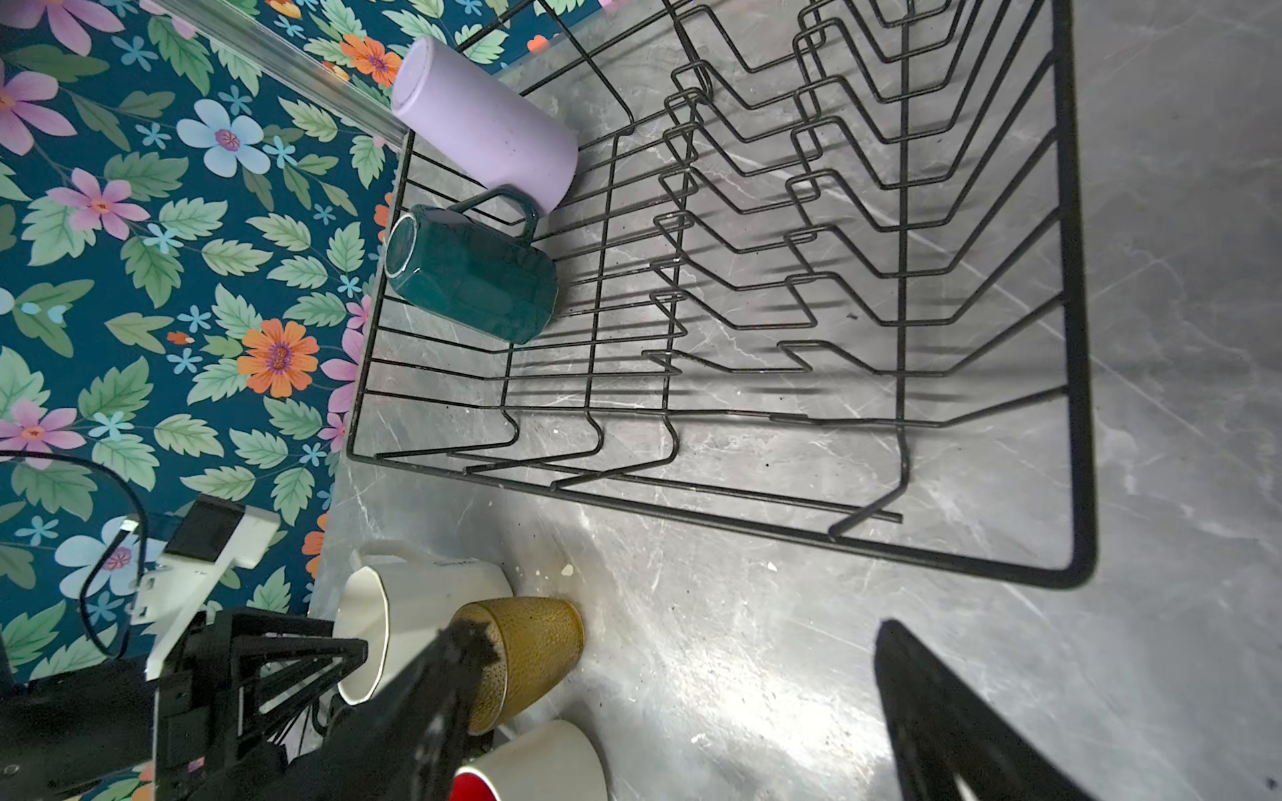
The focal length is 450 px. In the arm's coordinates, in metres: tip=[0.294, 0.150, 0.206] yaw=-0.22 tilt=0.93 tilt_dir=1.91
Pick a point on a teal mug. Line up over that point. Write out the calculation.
Teal mug: pixel (474, 274)
Going straight down, the gripper lands at: (870, 568)
Offset right in the image ≈ -0.230 m
Offset up in the image ≈ 0.193 m
Image right, in the arm's axes = (cos(yaw), sin(yaw)) = (cos(-0.22), sin(-0.22)) = (0.976, -0.218)
Image up, in the arm's axes = (-sin(yaw), cos(yaw)) = (0.218, 0.976)
Move = offset right × image right + offset up × image up = -0.230 × (0.976, -0.218) + 0.193 × (0.218, 0.976) = (-0.182, 0.239) m
Target = tip + move = (0.294, 0.150) + (-0.182, 0.239) = (0.112, 0.389) m
Length of the move = √((-0.182)² + 0.239²) = 0.300 m
Lined up to begin with (within 0.02 m)? 0.300 ≥ 0.02, so no
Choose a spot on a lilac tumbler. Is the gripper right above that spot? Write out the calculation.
Lilac tumbler: pixel (491, 131)
Going straight down, the gripper lands at: (870, 568)
Offset right in the image ≈ -0.216 m
Offset up in the image ≈ 0.301 m
Image right, in the arm's axes = (cos(yaw), sin(yaw)) = (cos(-0.22), sin(-0.22)) = (0.976, -0.218)
Image up, in the arm's axes = (-sin(yaw), cos(yaw)) = (0.218, 0.976)
Move = offset right × image right + offset up × image up = -0.216 × (0.976, -0.218) + 0.301 × (0.218, 0.976) = (-0.145, 0.341) m
Target = tip + move = (0.294, 0.150) + (-0.145, 0.341) = (0.149, 0.491) m
Length of the move = √((-0.145)² + 0.341²) = 0.371 m
Lined up (within 0.02 m)? 0.371 ≥ 0.02, so no
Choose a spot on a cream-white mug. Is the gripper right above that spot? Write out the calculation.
Cream-white mug: pixel (402, 599)
Going straight down, the gripper lands at: (870, 568)
Offset right in the image ≈ -0.287 m
Offset up in the image ≈ -0.023 m
Image right, in the arm's axes = (cos(yaw), sin(yaw)) = (cos(-0.22), sin(-0.22)) = (0.976, -0.218)
Image up, in the arm's axes = (-sin(yaw), cos(yaw)) = (0.218, 0.976)
Move = offset right × image right + offset up × image up = -0.287 × (0.976, -0.218) + (-0.023) × (0.218, 0.976) = (-0.285, 0.040) m
Target = tip + move = (0.294, 0.150) + (-0.285, 0.040) = (0.009, 0.190) m
Length of the move = √((-0.285)² + 0.040²) = 0.288 m
Lined up (within 0.02 m)? 0.288 ≥ 0.02, so no
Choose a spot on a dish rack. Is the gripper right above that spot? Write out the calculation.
Dish rack: pixel (812, 235)
Going straight down, the gripper lands at: (870, 568)
Offset right in the image ≈ -0.009 m
Offset up in the image ≈ 0.193 m
Image right, in the arm's axes = (cos(yaw), sin(yaw)) = (cos(-0.22), sin(-0.22)) = (0.976, -0.218)
Image up, in the arm's axes = (-sin(yaw), cos(yaw)) = (0.218, 0.976)
Move = offset right × image right + offset up × image up = -0.009 × (0.976, -0.218) + 0.193 × (0.218, 0.976) = (0.033, 0.190) m
Target = tip + move = (0.294, 0.150) + (0.033, 0.190) = (0.327, 0.340) m
Length of the move = √(0.033² + 0.190²) = 0.193 m
Lined up (within 0.02 m)? 0.193 ≥ 0.02, so no
